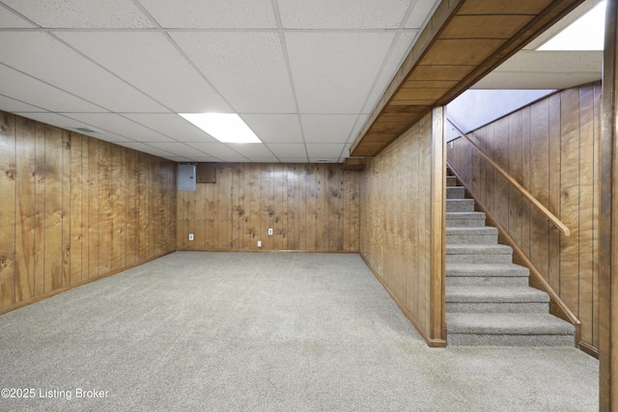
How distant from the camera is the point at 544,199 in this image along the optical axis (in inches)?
88.7

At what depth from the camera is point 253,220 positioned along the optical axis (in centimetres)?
555

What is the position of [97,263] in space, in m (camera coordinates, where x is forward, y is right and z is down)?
(3.51, -3.12, 0.85)

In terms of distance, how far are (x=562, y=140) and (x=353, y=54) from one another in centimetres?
209

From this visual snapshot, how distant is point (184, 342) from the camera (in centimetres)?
198

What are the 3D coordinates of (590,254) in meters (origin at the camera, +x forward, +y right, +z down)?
(1.87, 2.21, 0.38)

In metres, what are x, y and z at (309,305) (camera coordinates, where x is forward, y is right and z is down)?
(2.70, 0.01, 1.12)

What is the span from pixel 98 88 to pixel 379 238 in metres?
3.62

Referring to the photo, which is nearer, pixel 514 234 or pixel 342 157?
pixel 514 234

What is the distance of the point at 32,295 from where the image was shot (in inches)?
106

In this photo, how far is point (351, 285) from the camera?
339 centimetres

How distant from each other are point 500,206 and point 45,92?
4628 mm

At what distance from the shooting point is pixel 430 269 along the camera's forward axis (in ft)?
6.59

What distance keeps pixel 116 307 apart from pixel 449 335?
3319 mm

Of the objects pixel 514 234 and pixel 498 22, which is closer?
pixel 498 22

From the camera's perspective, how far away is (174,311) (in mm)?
2525

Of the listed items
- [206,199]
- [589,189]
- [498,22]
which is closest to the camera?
[498,22]

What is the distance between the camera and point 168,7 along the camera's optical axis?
3.58 feet

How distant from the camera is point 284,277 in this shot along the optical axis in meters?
3.72

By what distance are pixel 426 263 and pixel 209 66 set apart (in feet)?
7.39

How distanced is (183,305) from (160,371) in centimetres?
111

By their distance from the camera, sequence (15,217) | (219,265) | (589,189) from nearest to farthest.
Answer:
(589,189) < (15,217) < (219,265)

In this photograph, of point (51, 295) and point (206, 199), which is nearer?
point (51, 295)
